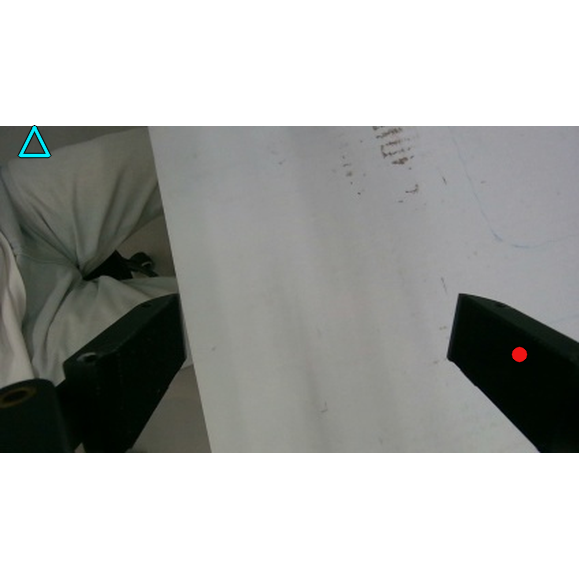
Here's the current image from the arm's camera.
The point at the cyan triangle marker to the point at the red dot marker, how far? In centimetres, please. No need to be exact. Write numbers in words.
One hundred forty-one centimetres

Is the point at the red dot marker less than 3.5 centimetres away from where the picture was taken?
No

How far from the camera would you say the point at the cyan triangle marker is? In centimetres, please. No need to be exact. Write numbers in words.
One hundred one centimetres

